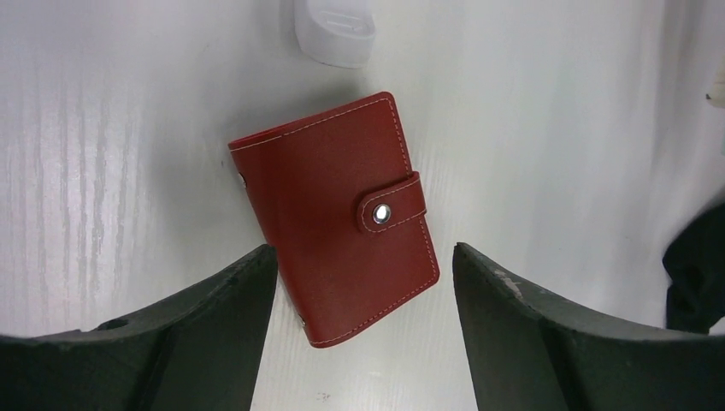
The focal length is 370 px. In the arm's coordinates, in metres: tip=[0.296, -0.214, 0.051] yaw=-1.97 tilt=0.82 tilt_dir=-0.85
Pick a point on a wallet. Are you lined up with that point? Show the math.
Wallet: pixel (331, 179)
Where the gripper would land, going straight down: (342, 239)
Error right in the image ~ -0.005 m
Error up in the image ~ 0.028 m
Image right, in the arm's axes = (cos(yaw), sin(yaw)) = (cos(-1.97), sin(-1.97)) = (-0.389, -0.921)
Image up, in the arm's axes = (-sin(yaw), cos(yaw)) = (0.921, -0.389)
Move = error right * image right + error up * image up = -0.005 * (-0.389, -0.921) + 0.028 * (0.921, -0.389) = (0.028, -0.006) m
New position = tip + move = (0.296, -0.214) + (0.028, -0.006) = (0.324, -0.220) m
Length of the move = sqrt(0.028**2 + (-0.006)**2) = 0.029 m
Lined up (within 0.02 m)? 0.029 >= 0.02, so no
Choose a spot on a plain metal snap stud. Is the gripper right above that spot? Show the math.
Plain metal snap stud: pixel (381, 213)
Where the gripper would land, going straight down: (342, 239)
Error right in the image ~ 0.018 m
Error up in the image ~ 0.011 m
Image right, in the arm's axes = (cos(yaw), sin(yaw)) = (cos(-1.97), sin(-1.97)) = (-0.389, -0.921)
Image up, in the arm's axes = (-sin(yaw), cos(yaw)) = (0.921, -0.389)
Move = error right * image right + error up * image up = 0.018 * (-0.389, -0.921) + 0.011 * (0.921, -0.389) = (0.003, -0.021) m
New position = tip + move = (0.296, -0.214) + (0.003, -0.021) = (0.299, -0.235) m
Length of the move = sqrt(0.003**2 + (-0.021)**2) = 0.021 m
Lined up (within 0.02 m)? 0.021 >= 0.02, so no
